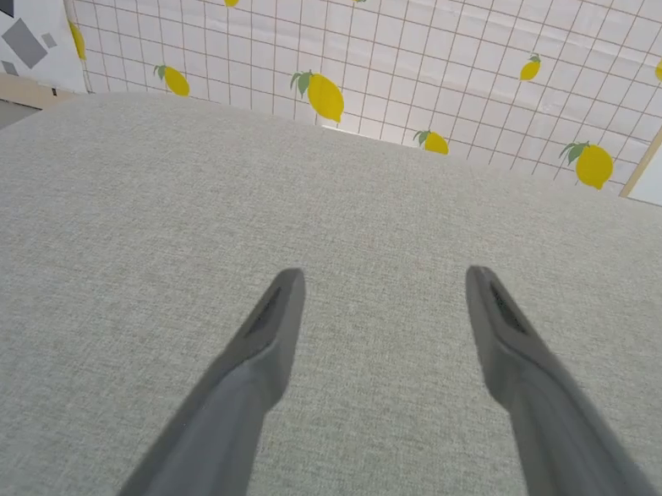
Prompt: What's the depth of the lemon-patterned screen at pixel (x=380, y=46) in this frame (millimetres)?
Response: About 785 mm

Prompt: What's the depth of the point at (x=103, y=4) in this frame (millimetres)?
Response: About 871 mm

Prompt: What's the depth of the point at (x=440, y=106) in this frame (millimetres)?
Response: About 824 mm

